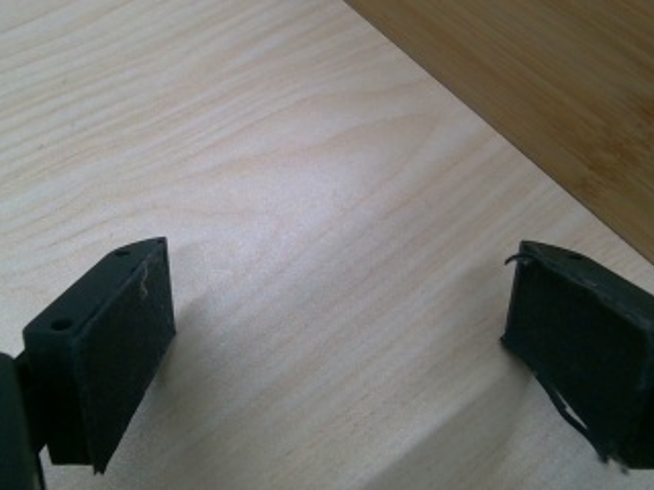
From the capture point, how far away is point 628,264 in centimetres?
11.4

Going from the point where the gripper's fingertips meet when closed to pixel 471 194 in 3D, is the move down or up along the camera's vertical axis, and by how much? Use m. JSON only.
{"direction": "up", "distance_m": 0.021}

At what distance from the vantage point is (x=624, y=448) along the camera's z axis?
66 mm

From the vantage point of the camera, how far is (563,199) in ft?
0.402

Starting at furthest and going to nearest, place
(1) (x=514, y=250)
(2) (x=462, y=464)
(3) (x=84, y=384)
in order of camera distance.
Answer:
(1) (x=514, y=250) > (2) (x=462, y=464) > (3) (x=84, y=384)

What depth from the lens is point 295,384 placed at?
0.096 m

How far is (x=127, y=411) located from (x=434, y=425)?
2.37 inches

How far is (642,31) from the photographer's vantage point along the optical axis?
0.294 ft

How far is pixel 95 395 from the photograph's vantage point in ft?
0.201

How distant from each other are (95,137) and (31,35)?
0.188 ft

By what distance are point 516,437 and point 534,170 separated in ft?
0.237

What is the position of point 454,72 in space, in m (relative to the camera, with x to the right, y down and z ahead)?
(0.038, -0.052, 0.135)

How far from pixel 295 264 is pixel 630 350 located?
69mm

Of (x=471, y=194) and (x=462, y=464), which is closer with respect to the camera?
(x=462, y=464)

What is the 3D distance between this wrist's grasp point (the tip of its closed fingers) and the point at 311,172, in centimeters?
3.0

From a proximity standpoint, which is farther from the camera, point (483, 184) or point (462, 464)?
point (483, 184)

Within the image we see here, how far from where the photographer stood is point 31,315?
101mm

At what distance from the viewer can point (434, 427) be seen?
9.3 centimetres

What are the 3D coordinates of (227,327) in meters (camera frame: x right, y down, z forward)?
(-0.023, 0.019, 0.101)

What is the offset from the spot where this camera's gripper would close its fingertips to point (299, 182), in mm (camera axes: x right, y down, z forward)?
(-11, -25, 8)

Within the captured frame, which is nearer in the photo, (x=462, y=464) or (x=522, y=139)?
(x=462, y=464)

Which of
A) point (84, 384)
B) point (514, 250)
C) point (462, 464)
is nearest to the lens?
point (84, 384)

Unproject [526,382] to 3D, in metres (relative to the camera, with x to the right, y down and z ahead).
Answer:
(0.043, 0.030, 0.098)

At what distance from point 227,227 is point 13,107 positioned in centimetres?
8.3

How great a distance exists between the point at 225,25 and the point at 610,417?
154mm

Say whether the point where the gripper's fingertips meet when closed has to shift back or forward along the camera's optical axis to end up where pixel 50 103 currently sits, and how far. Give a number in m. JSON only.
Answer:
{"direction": "forward", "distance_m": 0.019}

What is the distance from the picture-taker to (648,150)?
0.100 m
